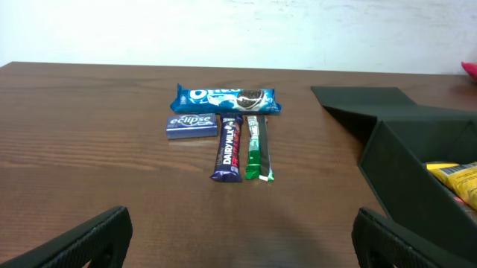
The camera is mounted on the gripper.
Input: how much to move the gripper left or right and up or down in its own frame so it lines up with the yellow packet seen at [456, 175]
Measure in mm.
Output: 270 millimetres to the right / 105 millimetres down
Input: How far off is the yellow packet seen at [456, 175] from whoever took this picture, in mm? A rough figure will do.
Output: 299 millimetres
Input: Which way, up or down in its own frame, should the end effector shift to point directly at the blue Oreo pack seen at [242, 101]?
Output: down
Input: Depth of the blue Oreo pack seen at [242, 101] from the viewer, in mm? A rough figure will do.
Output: 409 millimetres
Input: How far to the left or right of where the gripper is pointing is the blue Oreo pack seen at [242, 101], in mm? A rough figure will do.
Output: 3 millimetres to the right
